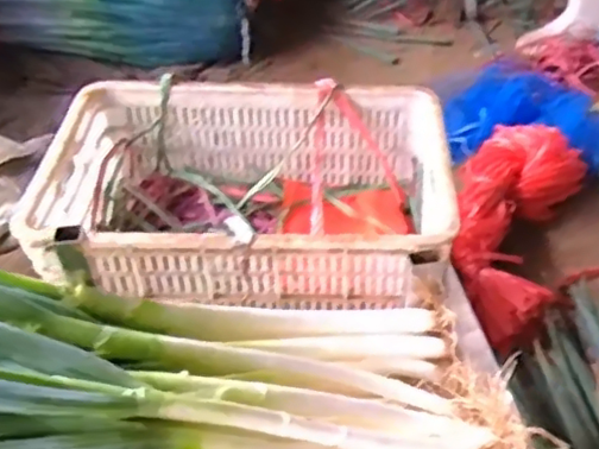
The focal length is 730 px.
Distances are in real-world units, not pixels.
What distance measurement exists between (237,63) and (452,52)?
1.680 feet

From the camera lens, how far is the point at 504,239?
1.20m

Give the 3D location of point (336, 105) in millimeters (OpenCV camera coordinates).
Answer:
(56, -172, 1069)

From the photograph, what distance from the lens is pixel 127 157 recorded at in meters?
1.14

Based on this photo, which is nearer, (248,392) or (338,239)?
(248,392)

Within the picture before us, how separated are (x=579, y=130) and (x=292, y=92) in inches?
27.98

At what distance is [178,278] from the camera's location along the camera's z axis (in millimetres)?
902

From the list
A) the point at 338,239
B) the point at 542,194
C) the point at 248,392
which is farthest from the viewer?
the point at 542,194

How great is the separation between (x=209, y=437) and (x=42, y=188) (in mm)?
473

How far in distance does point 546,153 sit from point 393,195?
35.6 centimetres

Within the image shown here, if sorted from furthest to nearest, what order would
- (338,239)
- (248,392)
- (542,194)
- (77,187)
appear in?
(542,194), (77,187), (338,239), (248,392)

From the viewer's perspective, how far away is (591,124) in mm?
1435

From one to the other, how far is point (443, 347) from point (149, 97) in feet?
2.10

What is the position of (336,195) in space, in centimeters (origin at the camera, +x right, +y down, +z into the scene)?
(6.2, -4.6, 118.1)

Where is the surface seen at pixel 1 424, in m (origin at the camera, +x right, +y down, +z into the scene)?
(-0.204, 0.139, 0.518)

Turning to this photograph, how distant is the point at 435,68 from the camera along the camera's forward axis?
1.70 m

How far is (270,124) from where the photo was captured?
43.46 inches

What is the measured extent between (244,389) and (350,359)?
148 mm

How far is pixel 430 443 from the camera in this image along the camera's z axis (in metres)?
0.63

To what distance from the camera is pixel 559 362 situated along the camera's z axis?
1.01m

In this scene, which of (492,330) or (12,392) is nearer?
(12,392)

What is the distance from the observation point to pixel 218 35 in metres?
1.58

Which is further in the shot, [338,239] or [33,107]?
[33,107]
